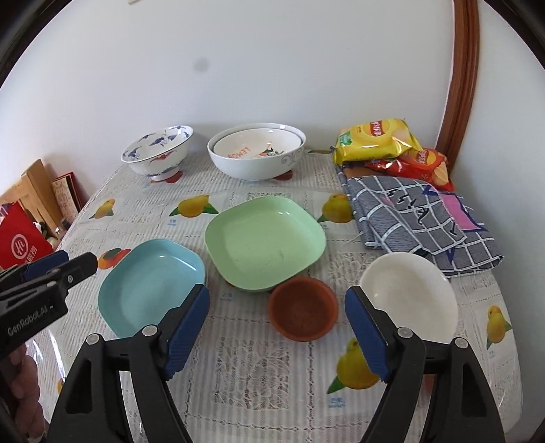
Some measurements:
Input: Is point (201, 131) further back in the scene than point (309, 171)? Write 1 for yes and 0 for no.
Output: 1
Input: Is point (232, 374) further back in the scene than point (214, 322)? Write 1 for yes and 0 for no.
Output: 0
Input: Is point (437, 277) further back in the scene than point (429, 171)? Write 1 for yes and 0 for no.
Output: 0
